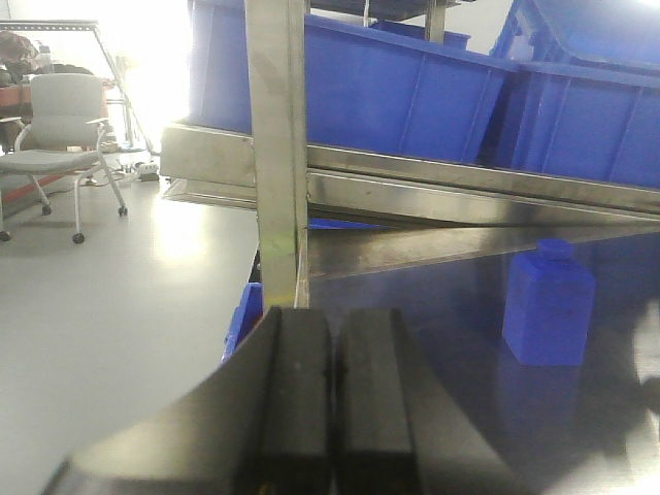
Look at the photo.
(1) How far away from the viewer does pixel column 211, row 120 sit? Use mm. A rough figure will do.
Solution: around 702 mm
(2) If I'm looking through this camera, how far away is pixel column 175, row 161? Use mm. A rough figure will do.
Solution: around 673 mm
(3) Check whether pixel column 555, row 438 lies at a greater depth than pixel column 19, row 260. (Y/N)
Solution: N
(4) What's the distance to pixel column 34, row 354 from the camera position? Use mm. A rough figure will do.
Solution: around 1701 mm
